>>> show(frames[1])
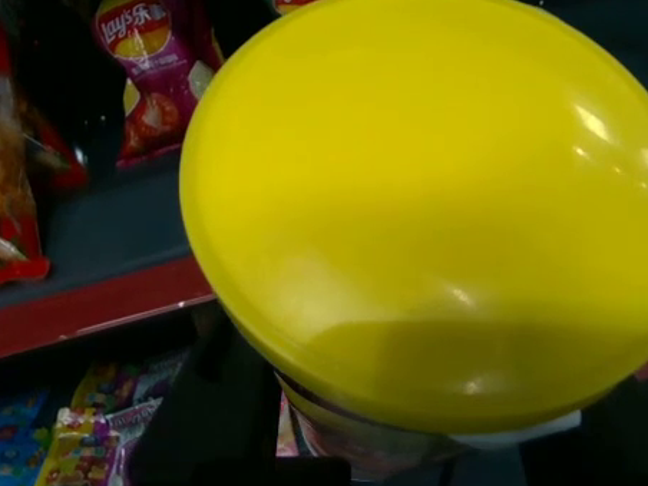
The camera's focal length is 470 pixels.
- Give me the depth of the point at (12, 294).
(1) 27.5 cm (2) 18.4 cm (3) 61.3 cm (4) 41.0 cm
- (4)
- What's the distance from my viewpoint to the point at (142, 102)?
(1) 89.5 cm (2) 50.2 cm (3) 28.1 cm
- (2)
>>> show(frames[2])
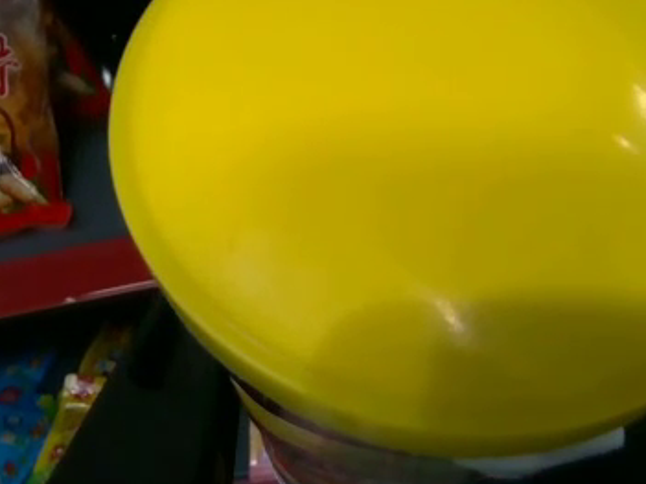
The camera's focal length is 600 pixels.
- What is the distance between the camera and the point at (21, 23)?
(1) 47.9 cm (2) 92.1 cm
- (1)
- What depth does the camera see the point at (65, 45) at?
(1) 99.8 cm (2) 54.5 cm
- (2)
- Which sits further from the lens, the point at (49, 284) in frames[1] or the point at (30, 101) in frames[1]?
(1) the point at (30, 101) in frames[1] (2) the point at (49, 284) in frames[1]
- (1)
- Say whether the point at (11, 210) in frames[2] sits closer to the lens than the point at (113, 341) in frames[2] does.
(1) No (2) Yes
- (2)
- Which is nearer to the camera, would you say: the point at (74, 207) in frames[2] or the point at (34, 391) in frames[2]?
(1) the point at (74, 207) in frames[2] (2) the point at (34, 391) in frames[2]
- (1)
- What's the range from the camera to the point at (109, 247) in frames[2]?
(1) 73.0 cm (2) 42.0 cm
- (2)
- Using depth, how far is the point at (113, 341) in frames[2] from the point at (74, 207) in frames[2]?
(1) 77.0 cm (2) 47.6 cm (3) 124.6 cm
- (2)
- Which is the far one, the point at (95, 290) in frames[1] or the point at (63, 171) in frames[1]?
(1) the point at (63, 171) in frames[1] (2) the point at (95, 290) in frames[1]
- (1)
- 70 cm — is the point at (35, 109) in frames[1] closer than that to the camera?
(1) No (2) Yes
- (2)
